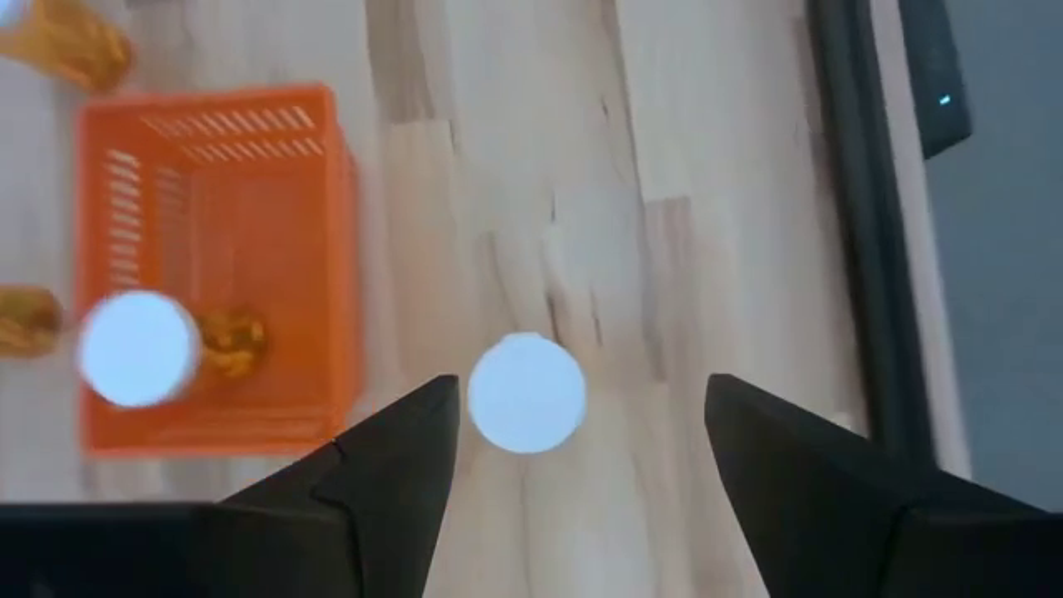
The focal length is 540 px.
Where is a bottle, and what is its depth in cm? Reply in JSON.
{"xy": [527, 394], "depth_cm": 20.5}
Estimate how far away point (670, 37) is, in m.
0.276
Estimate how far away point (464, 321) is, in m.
0.274
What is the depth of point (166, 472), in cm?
27.7
